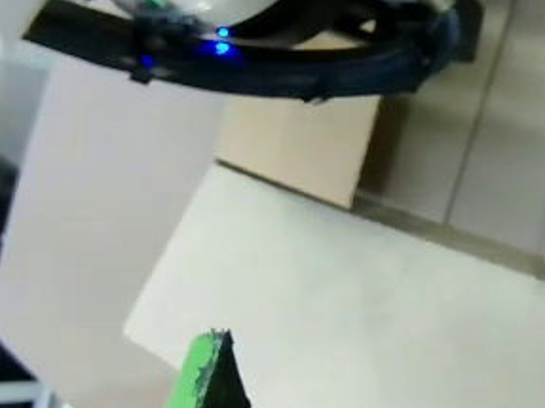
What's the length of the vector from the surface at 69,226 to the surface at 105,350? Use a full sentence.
The surface at 105,350 lies at a distance from the surface at 69,226 of about 0.134 m.
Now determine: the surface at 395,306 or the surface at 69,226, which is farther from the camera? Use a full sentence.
Of the surface at 395,306 and the surface at 69,226, the more remote from the camera is the surface at 69,226.
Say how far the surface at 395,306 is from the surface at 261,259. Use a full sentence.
Measured in 3D, the distance from the surface at 395,306 to the surface at 261,259 is 0.082 m.
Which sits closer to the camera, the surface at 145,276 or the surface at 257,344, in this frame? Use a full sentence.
In the comparison between the surface at 145,276 and the surface at 257,344, the closer to the camera is the surface at 257,344.
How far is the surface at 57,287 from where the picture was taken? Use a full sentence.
The z-distance from the camera to the surface at 57,287 is 0.696 m.
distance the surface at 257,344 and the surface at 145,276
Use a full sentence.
distance from the surface at 257,344 to the surface at 145,276 is roughly 0.265 m
